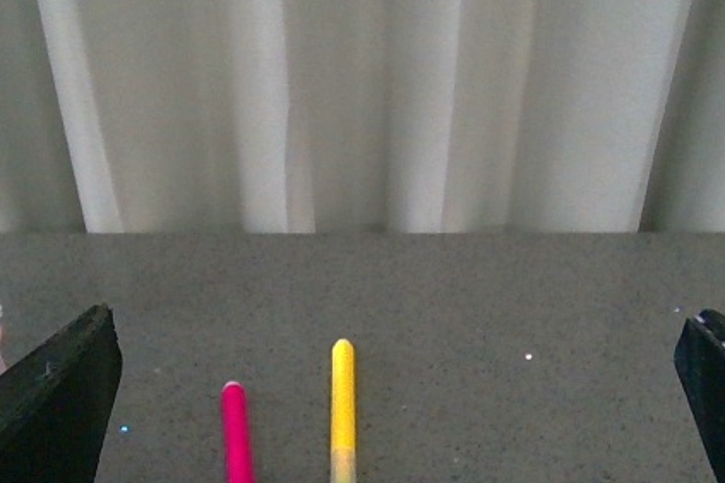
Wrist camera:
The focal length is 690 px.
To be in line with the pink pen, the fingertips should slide 7 cm to the left.
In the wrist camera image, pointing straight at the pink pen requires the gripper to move down.
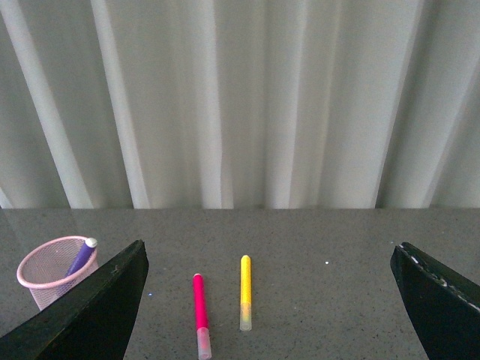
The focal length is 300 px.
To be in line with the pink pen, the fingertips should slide 7 cm to the left.
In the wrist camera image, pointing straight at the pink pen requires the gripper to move down.
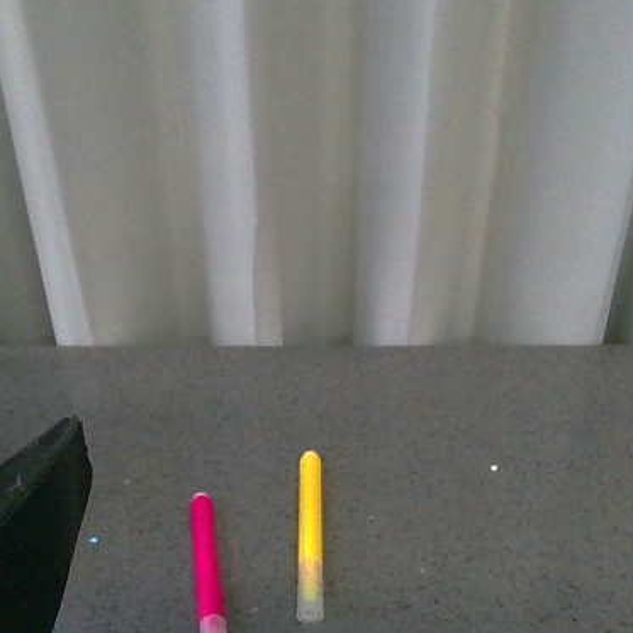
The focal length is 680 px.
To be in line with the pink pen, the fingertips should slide 7 cm to the left.
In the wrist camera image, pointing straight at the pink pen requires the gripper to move down.
